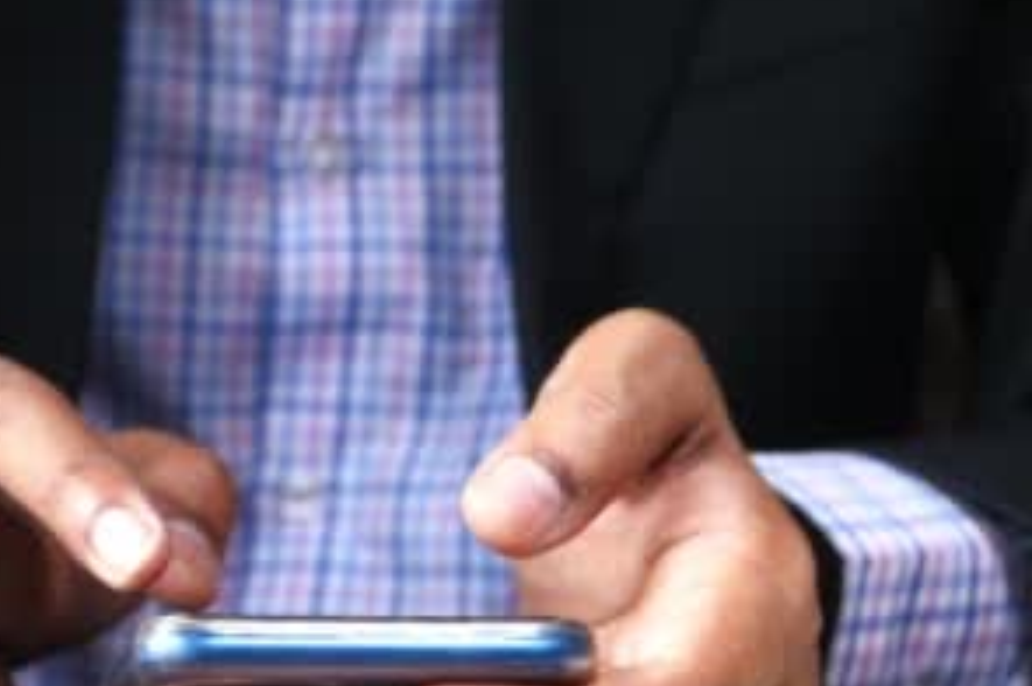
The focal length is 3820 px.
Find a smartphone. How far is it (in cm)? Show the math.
Location: (341, 659)
Edges: (124, 666), (592, 649)
Apparent span = sqrt((592 - 124)^2 + (666 - 649)^2) = 468 px
Real span ≈ 10.5 cm
Distance = focal length * real span / apparent span = 3820 * 10.5 / 468 = 85.7 cm
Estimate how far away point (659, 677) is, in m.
0.94
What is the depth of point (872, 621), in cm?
112.0
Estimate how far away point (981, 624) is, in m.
1.17
